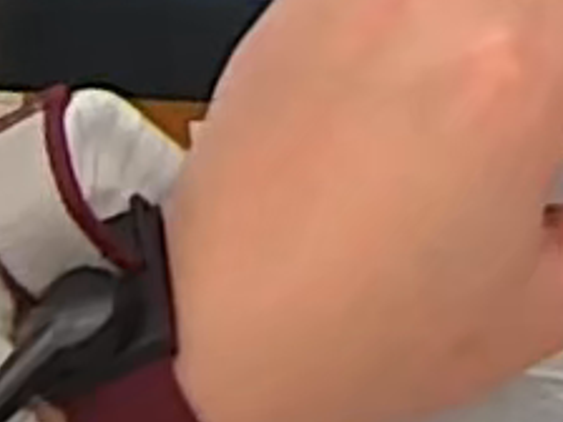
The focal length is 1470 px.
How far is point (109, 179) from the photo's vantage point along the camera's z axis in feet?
0.89

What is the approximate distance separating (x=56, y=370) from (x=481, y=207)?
7.0 centimetres

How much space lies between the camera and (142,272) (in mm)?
240

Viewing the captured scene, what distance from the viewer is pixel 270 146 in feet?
0.77

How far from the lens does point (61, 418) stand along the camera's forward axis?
0.24 meters

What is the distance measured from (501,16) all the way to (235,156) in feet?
0.16

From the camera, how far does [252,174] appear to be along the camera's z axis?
23.5 cm

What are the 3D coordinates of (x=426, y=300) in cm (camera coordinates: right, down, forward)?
(2.2, 1.4, 22.4)

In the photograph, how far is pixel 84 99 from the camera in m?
0.27

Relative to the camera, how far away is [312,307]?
0.22 metres

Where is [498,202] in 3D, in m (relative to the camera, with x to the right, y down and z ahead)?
(0.033, -0.001, 0.223)

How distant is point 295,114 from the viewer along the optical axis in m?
0.23

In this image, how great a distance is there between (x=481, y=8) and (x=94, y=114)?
7.7cm

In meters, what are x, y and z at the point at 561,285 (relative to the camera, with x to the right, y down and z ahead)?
(0.046, 0.012, 0.241)

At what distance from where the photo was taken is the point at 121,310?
23.2 cm

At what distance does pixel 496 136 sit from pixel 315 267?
0.110 ft

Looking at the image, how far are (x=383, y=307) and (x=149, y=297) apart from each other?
3.8 cm
